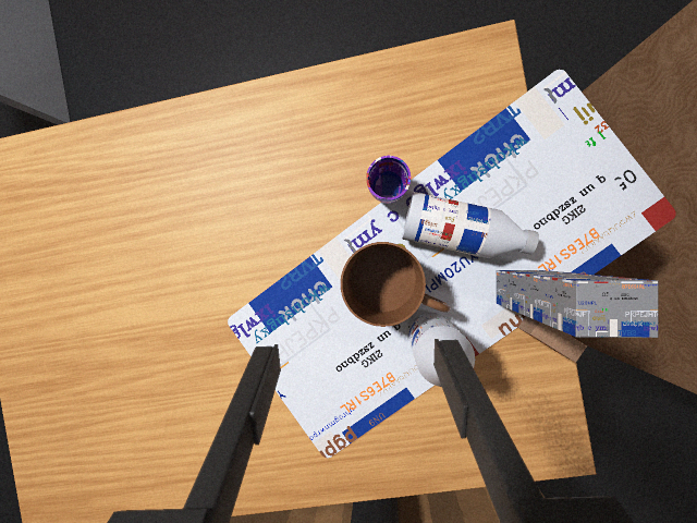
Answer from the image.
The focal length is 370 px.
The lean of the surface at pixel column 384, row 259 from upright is 90 deg.
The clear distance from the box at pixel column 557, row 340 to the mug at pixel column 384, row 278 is 10.5 centimetres.
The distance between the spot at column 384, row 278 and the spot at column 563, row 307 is 23.7 centimetres.
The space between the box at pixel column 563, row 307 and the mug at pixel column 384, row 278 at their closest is 7.1 centimetres.
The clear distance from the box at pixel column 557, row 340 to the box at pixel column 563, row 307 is 1.2 centimetres.
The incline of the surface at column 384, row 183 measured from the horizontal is 1 deg.
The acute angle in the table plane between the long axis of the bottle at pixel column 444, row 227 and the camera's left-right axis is 13 deg.
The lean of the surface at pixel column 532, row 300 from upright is 0 deg.
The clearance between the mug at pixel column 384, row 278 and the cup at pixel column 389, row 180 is 5.2 centimetres.
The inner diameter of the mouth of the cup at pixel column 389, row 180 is 4.9 centimetres.
